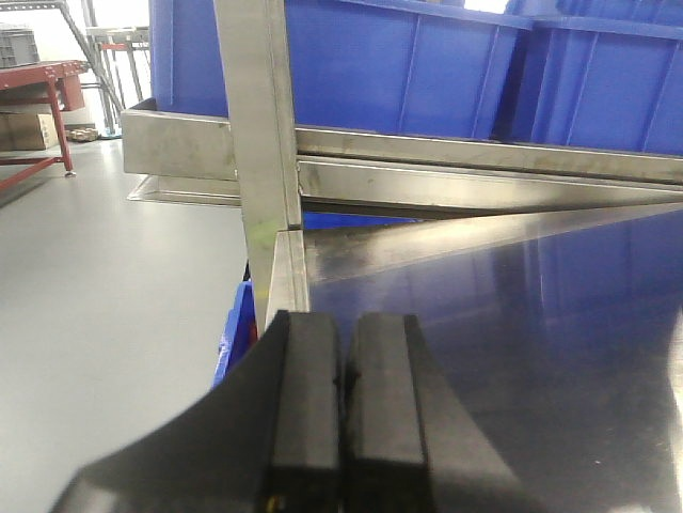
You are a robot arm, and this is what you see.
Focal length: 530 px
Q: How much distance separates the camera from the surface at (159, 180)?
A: ~613 millimeters.
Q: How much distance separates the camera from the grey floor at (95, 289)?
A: ~1961 millimeters.
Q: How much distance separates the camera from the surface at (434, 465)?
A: ~69 millimeters.
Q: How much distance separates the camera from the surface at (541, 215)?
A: ~579 millimeters.
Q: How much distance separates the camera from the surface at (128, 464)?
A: ~63 millimeters.
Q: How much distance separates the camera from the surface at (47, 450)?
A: ~1225 millimeters.
